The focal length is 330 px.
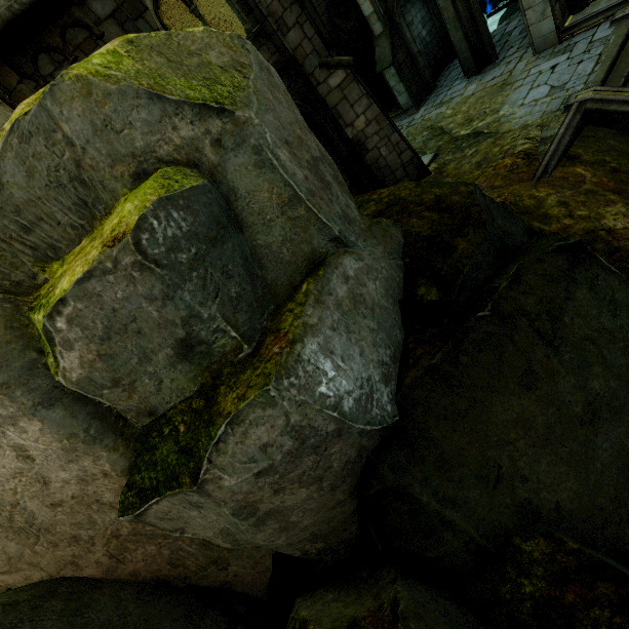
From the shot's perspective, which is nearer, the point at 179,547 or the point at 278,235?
the point at 278,235

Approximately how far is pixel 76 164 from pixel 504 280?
4228 mm

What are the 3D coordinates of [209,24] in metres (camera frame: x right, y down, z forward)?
(-3.07, -8.47, 9.68)

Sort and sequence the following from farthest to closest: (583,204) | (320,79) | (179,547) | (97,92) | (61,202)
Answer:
(320,79) → (583,204) → (179,547) → (61,202) → (97,92)

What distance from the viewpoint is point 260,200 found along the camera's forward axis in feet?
10.2

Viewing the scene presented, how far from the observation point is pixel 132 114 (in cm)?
274

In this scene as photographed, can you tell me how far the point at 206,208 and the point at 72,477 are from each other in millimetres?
2718

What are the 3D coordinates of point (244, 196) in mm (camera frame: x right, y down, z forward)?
(-661, -1105, 3091)

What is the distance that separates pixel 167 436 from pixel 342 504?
1756 mm

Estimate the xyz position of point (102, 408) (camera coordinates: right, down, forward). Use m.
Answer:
(-1.94, 0.86, 2.96)

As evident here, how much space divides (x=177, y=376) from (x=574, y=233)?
8.38 m

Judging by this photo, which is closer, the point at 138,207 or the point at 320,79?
the point at 138,207

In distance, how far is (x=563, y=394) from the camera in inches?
131

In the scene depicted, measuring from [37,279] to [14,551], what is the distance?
2.74 metres

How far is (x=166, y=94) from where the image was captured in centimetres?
276

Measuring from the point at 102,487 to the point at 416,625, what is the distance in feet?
9.49

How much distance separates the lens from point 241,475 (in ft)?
8.09

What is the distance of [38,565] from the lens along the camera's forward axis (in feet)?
11.0

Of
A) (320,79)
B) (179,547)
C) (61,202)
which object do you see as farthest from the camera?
(320,79)

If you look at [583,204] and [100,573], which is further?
[583,204]

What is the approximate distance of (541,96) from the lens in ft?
34.0

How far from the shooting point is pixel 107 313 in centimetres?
246

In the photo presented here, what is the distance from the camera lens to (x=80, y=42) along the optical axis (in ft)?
17.2
